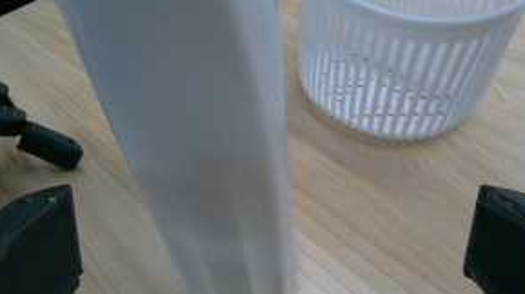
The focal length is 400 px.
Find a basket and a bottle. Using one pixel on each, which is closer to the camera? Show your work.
Basket: at (373, 37), depth ~ 20.2 cm
Bottle: at (173, 17), depth ~ 7.6 cm
Depths: 7.6 < 20.2
Closer: bottle
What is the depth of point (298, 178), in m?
0.250
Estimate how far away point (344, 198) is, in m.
0.236
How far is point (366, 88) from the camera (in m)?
0.231
